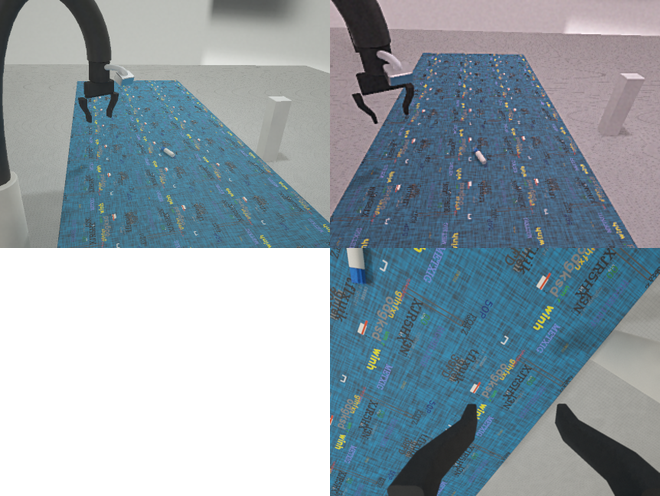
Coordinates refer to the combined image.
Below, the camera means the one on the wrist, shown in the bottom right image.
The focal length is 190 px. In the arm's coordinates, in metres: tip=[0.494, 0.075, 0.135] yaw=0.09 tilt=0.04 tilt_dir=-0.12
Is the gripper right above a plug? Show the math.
Plug: at (357, 265)
Where the gripper would land: (505, 363)
Gap right in the picture ≈ -0.157 m
Gap up in the picture ≈ 0.117 m
Picture right, in the arm's axes = (cos(yaw), sin(yaw)) = (cos(0.09), sin(0.09)) = (0.996, 0.090)
Picture up, in the arm's axes = (-sin(yaw), cos(yaw)) = (-0.090, 0.996)
Move = gap right × picture right + gap up × picture up = -0.157 × (0.996, 0.090) + 0.117 × (-0.090, 0.996) = (-0.167, 0.102) m
Target = tip + move = (0.494, 0.075) + (-0.167, 0.102) = (0.327, 0.177) m
Length of the move = √((-0.167)² + 0.102²) = 0.196 m
Lined up (within 0.02 m)? 0.196 ≥ 0.02, so no
